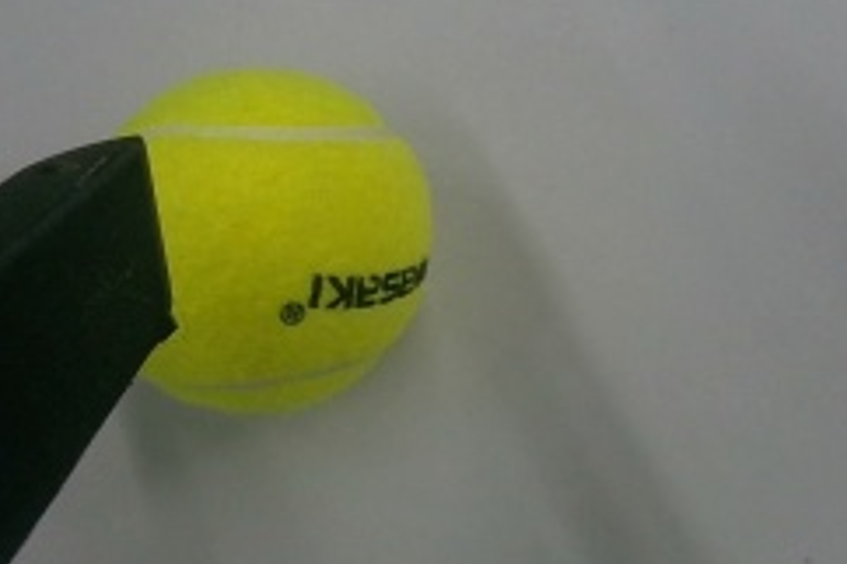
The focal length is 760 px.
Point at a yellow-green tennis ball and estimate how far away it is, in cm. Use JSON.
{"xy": [292, 190], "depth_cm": 12.5}
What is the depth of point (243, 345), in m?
0.12
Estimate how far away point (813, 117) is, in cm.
20.9
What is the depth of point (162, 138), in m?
0.13
